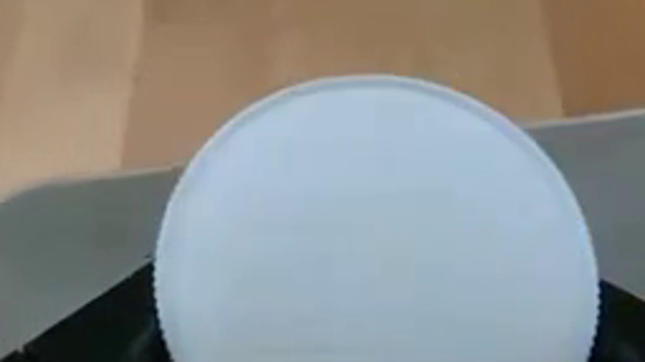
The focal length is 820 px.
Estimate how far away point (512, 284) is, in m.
0.08
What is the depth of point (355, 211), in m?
0.08
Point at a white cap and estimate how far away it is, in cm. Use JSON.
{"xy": [380, 262], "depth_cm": 8.2}
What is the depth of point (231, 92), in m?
0.27
